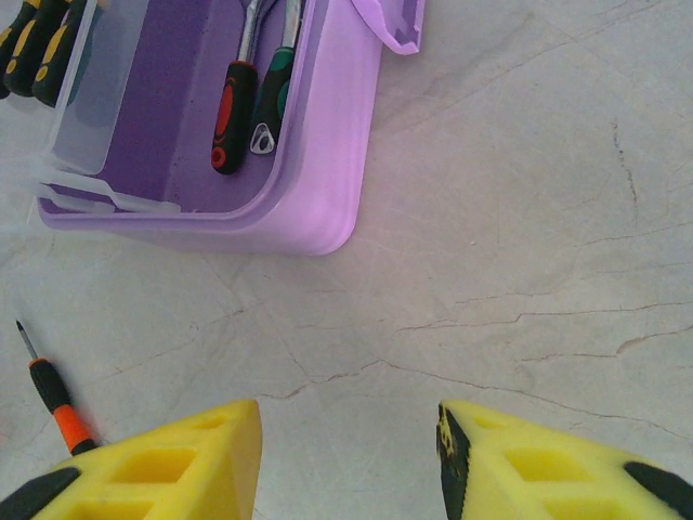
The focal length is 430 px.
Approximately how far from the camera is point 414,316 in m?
0.18

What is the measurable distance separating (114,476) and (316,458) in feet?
0.47

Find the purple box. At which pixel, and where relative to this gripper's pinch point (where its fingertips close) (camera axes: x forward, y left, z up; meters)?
[336, 163], offset (0.083, 0.004, 0.076)

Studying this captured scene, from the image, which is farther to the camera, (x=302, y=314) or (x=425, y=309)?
(x=302, y=314)

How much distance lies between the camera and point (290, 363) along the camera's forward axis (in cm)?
20.7

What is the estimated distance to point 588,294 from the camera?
0.518ft

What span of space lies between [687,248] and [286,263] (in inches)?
6.58

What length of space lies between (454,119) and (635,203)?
0.08 m

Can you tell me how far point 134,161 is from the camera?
0.809 feet

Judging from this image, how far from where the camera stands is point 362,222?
20.7 cm

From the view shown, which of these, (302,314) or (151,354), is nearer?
(302,314)

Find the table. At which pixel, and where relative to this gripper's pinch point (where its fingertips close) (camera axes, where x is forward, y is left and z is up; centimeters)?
(541,218), offset (7.8, -8.0, 5.2)

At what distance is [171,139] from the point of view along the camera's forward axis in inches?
10.82

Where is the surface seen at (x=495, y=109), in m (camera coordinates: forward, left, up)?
(0.191, -0.069, 0.068)

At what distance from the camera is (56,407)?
0.26 meters

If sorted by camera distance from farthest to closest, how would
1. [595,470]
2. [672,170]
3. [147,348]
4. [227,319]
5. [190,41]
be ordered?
1. [190,41]
2. [147,348]
3. [227,319]
4. [672,170]
5. [595,470]

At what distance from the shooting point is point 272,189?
144 millimetres

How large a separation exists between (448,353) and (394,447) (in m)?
0.04

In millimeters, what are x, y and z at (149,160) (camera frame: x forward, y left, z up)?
(259, 117, 62)
